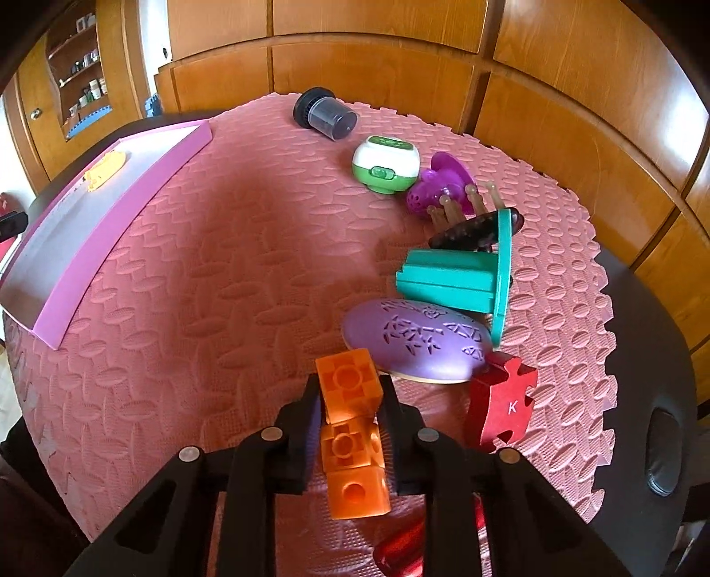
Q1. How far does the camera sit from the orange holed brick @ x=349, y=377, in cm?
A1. 9.4 centimetres.

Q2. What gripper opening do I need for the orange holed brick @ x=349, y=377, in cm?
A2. 2.0 centimetres.

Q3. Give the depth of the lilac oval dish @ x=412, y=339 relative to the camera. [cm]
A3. 11.2 centimetres.

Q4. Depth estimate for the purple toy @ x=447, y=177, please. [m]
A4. 0.170 metres.

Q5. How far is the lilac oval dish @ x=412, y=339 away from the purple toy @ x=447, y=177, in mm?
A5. 129 millimetres.

